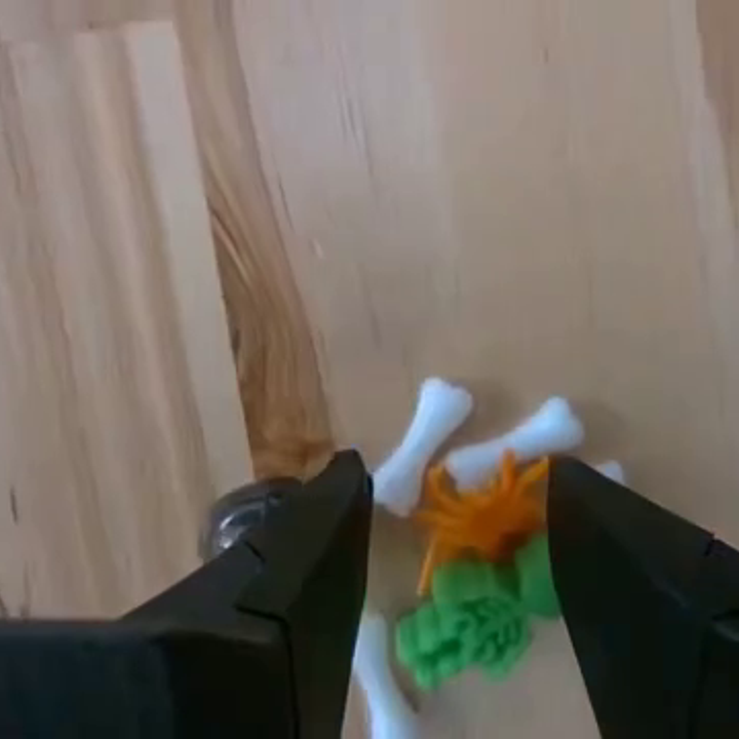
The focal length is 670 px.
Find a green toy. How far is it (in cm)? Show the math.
Location: (467, 629)
Endpoints: (460, 561), (496, 679)
Apparent size = √((496 - 460)² + (679 - 561)²) = 123 px
Physical size ≈ 2.2 cm
Distance = focal length · physical size / apparent size = 670 · 2.2 / 123 = 12.0 cm
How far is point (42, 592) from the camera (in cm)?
12.3
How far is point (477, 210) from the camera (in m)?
0.122
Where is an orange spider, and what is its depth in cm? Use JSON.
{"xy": [479, 522], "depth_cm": 11.8}
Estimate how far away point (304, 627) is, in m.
0.062
